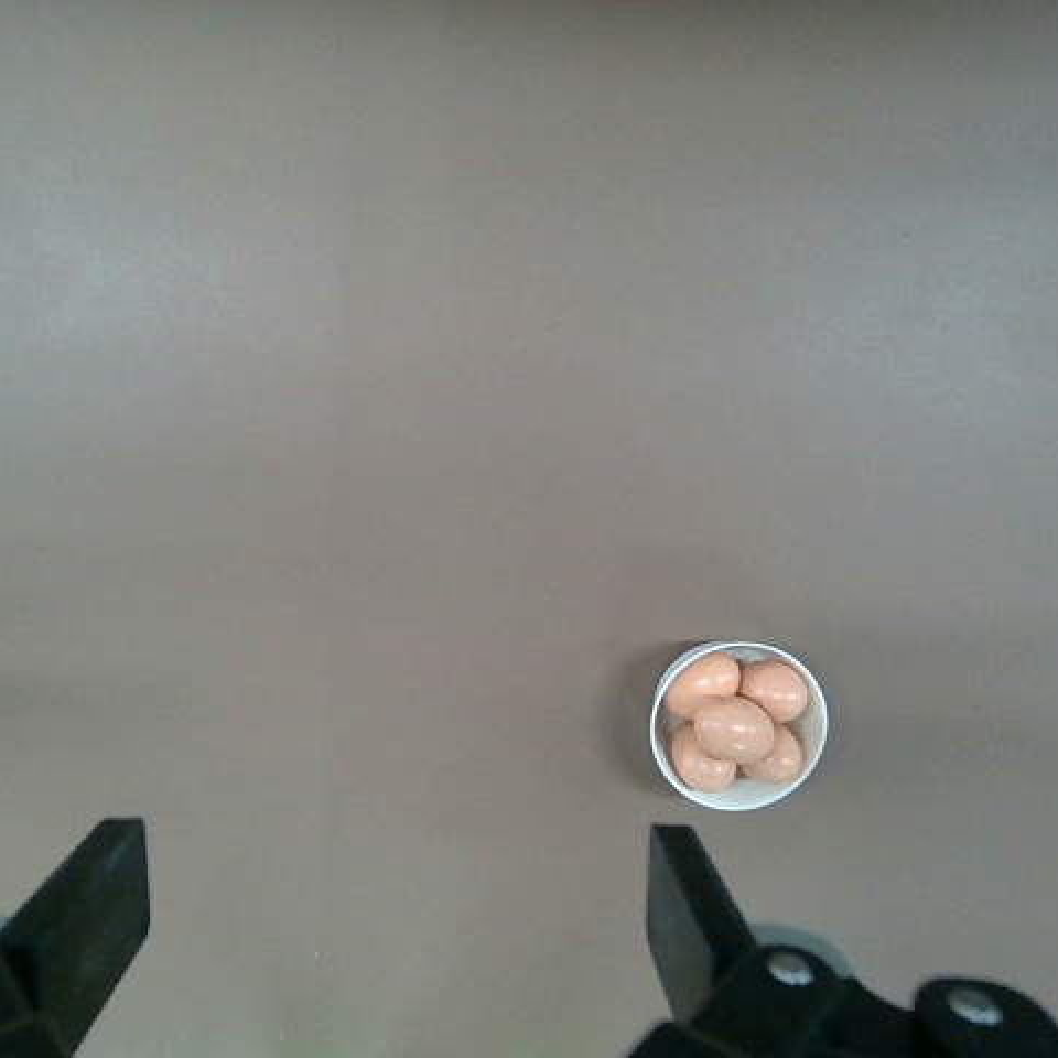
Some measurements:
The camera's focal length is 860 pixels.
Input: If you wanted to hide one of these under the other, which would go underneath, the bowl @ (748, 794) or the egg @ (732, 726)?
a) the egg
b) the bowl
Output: a)
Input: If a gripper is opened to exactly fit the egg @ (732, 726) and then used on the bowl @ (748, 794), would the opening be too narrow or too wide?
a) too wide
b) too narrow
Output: b)
